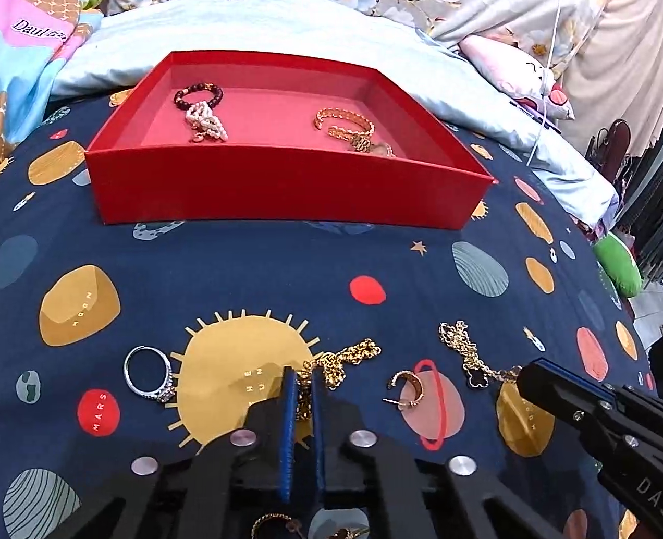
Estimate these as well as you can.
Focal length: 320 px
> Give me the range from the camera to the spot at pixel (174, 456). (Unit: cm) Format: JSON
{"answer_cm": 9.1}
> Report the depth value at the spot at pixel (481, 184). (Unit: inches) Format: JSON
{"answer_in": 7.4}
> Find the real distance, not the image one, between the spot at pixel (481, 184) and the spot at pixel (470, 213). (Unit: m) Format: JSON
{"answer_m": 0.026}
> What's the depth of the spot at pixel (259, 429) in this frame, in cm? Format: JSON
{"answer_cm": 8.1}
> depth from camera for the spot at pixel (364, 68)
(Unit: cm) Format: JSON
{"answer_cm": 32.5}
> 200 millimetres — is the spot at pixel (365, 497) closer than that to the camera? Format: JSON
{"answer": true}
